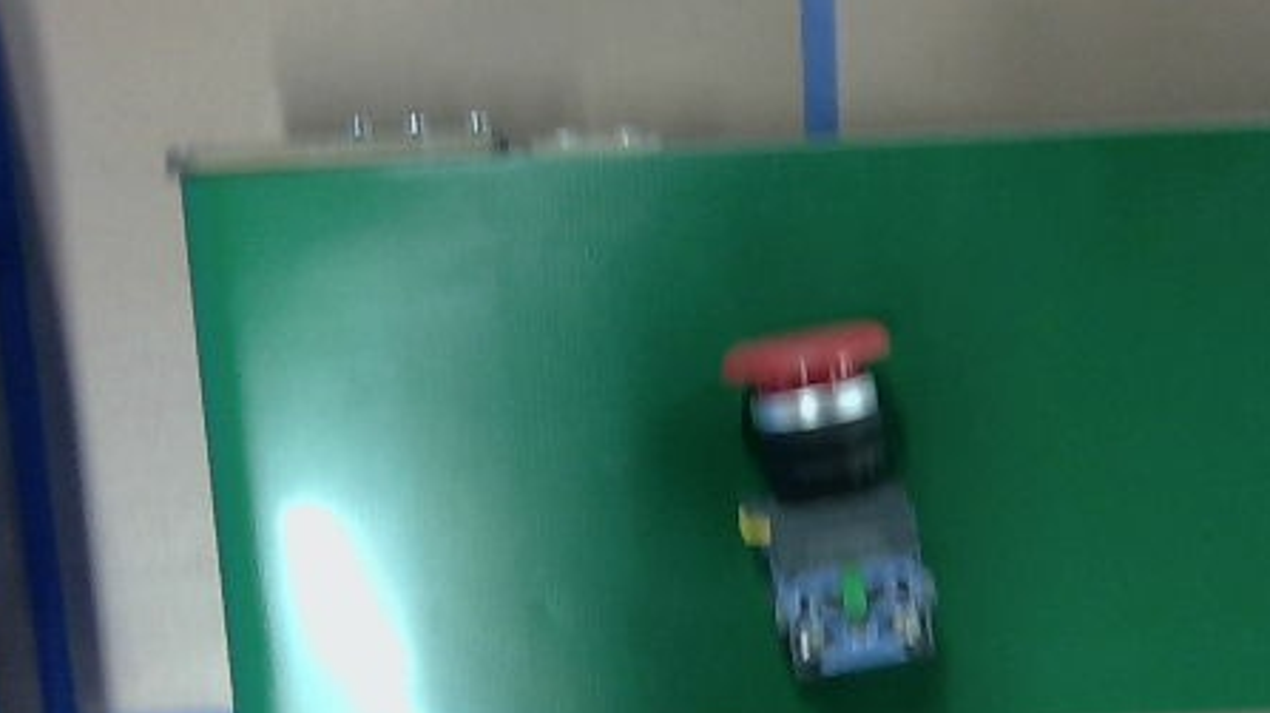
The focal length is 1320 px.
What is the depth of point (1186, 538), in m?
0.330
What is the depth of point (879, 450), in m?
0.323
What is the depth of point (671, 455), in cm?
32.7
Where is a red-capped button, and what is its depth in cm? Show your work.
Position in the image: (836, 350)
Opposite edges: (723, 374), (887, 342)
Apparent size = sqrt((887 - 723)^2 + (374 - 342)^2) = 167 px
Real size ≈ 4.1 cm
Depth = focal length * real size / apparent size = 1320 * 4.1 / 167 = 32.4 cm
